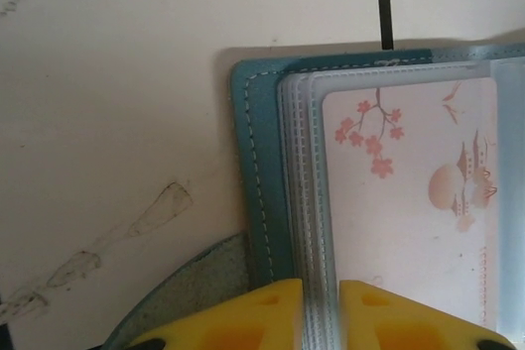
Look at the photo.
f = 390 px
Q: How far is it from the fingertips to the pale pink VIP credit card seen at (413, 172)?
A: I estimate 4.1 cm.
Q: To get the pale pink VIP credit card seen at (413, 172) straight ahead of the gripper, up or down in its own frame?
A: It's up in the gripper's frame.
